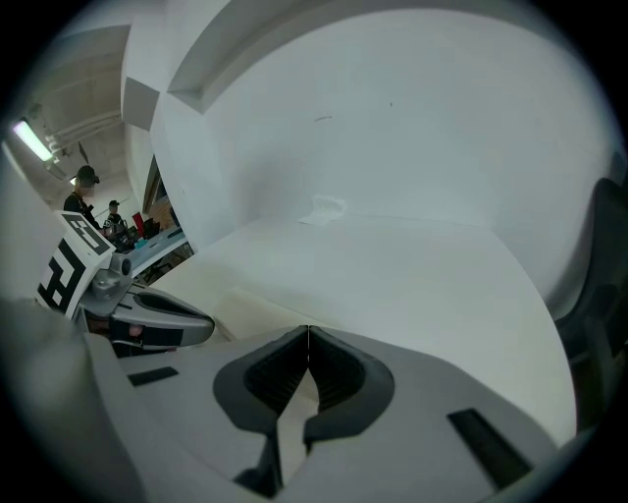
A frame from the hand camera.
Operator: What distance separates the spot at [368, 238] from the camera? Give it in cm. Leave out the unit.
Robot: 30.8
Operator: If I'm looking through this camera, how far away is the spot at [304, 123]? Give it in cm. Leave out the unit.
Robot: 33.5
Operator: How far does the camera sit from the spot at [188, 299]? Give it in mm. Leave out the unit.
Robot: 242
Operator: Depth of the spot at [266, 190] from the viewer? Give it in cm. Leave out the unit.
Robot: 52.7
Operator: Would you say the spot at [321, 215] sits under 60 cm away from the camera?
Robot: Yes
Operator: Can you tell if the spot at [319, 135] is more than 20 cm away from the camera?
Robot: Yes
